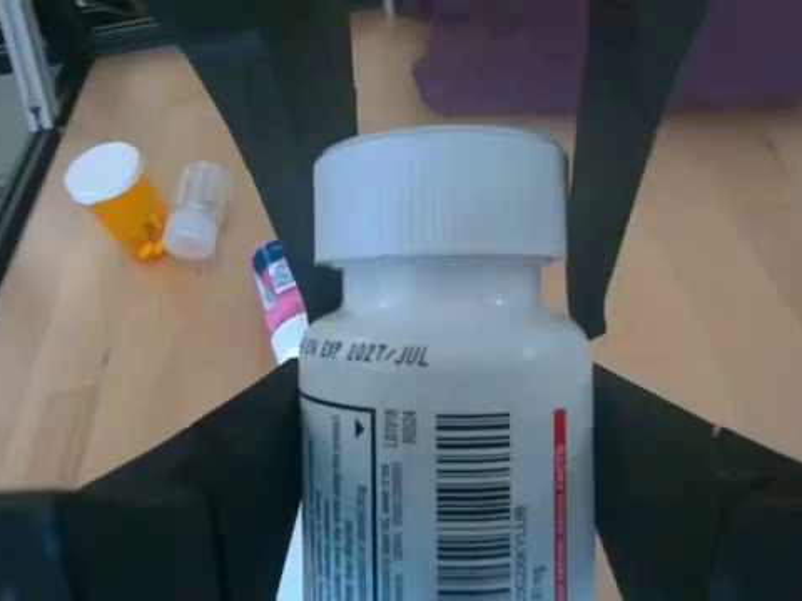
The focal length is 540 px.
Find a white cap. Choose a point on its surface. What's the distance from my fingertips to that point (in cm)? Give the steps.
Where the fingertips would meet: pixel (440, 392), depth ~ 10.9 cm
White cap: pixel (428, 191), depth ~ 7.8 cm
Ahead = object depth - fingertip depth = 7.8 - 10.9 = -3.1 cm
Right of the fingertips ~ -0.5 cm
Down from the fingertips ~ -3.4 cm
Straight-line distance = sqrt(ahead**2 + right**2 + down**2) = sqrt((-3.1)**2 + (-0.5)**2 + (-3.4)**2) = 4.6 cm
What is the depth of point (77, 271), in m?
0.358
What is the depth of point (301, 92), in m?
0.092
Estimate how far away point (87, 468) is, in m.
0.274
